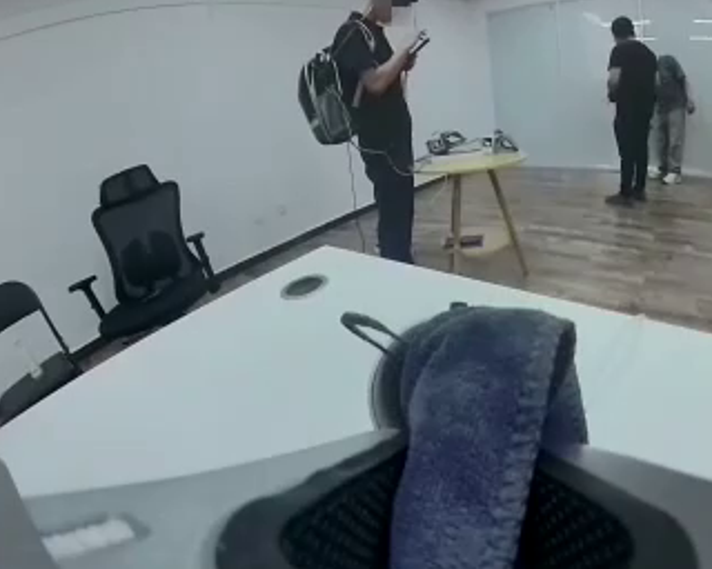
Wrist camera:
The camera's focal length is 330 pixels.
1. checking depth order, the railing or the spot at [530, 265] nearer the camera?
I don't see the railing anywhere in the frame.
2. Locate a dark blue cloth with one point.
[461, 490]
